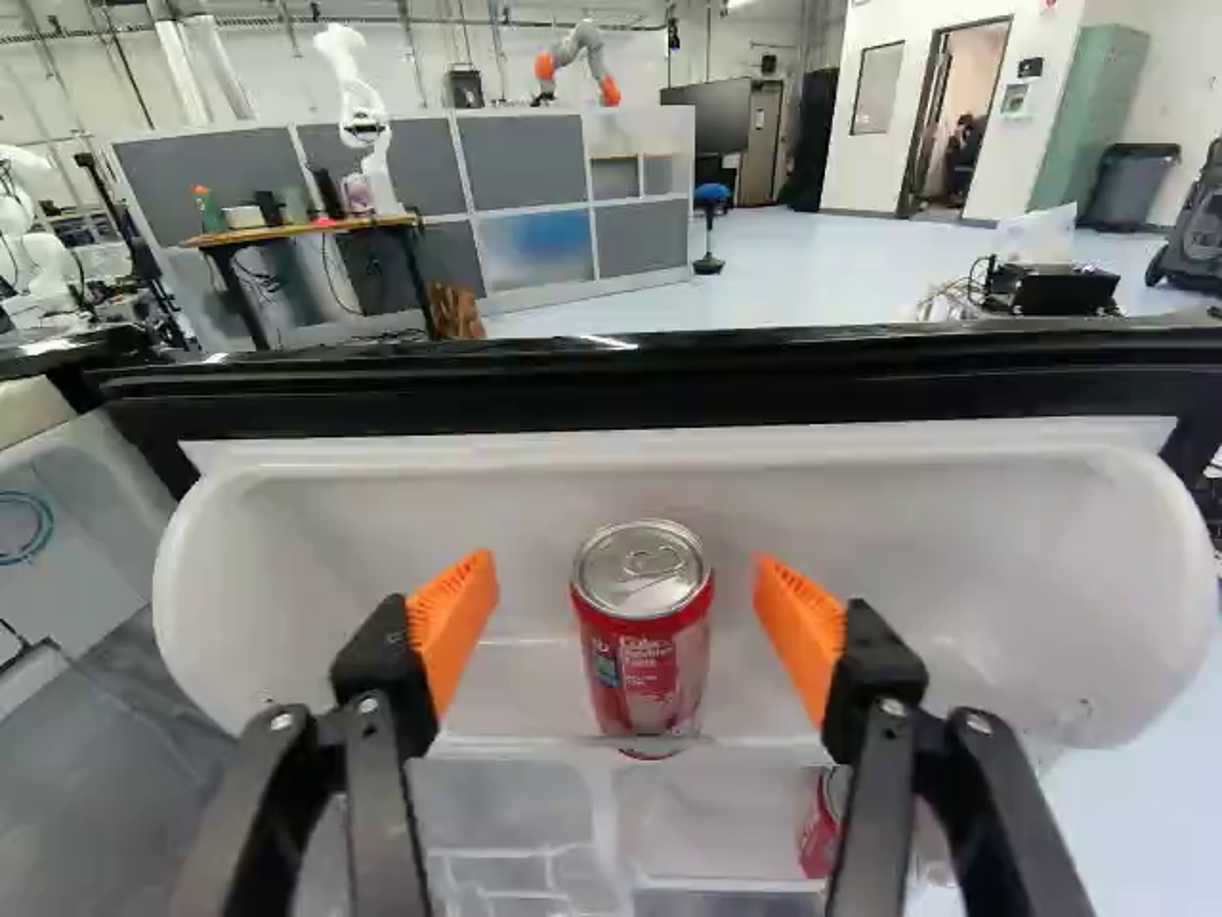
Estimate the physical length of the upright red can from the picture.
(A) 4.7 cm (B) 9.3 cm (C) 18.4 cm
B
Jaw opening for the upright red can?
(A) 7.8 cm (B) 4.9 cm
B
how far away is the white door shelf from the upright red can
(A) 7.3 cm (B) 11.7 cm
B
